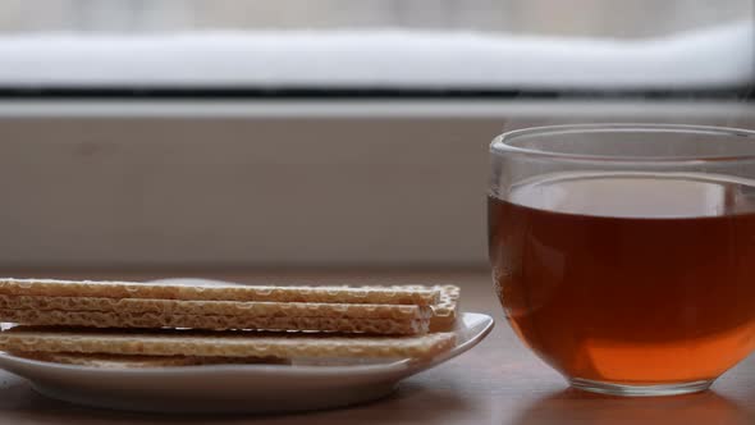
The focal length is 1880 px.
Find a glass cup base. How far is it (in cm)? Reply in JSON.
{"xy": [640, 388], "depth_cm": 60.1}
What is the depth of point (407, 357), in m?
0.587
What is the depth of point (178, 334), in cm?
59.8
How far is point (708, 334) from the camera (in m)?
0.582
